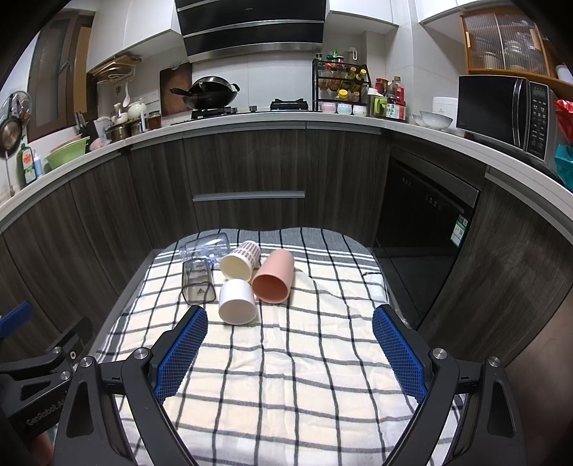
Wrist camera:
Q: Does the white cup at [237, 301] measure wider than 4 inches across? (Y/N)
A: N
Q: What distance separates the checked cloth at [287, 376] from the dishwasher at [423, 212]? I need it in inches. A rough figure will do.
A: Roughly 28 inches in a straight line.
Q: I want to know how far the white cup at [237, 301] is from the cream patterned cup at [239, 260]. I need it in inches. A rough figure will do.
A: 5 inches
